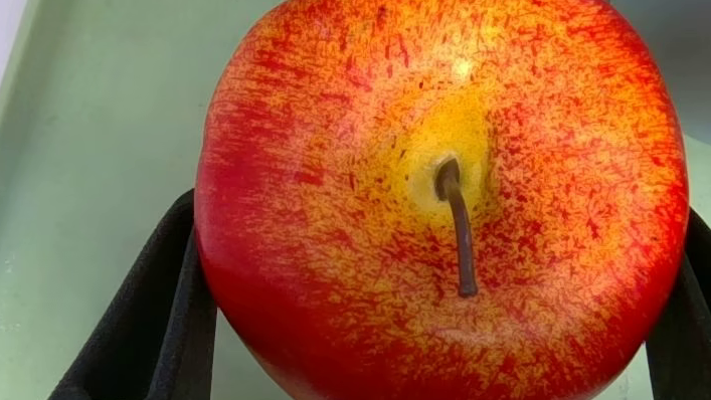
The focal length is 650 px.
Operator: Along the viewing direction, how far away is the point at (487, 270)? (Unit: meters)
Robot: The point at (487, 270) sits about 0.081 meters away.
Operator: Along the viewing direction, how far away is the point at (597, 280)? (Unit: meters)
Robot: The point at (597, 280) sits about 0.082 meters away.
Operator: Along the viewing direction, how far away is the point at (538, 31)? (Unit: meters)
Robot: The point at (538, 31) sits about 0.086 meters away.
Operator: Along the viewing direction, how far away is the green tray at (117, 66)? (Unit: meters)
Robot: The green tray at (117, 66) sits about 0.159 meters away.
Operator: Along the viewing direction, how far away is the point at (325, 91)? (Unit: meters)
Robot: The point at (325, 91) sits about 0.084 meters away.
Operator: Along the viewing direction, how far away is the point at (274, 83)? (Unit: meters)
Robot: The point at (274, 83) sits about 0.086 meters away.
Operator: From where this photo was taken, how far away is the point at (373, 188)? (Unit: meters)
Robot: Roughly 0.082 meters from the viewpoint.
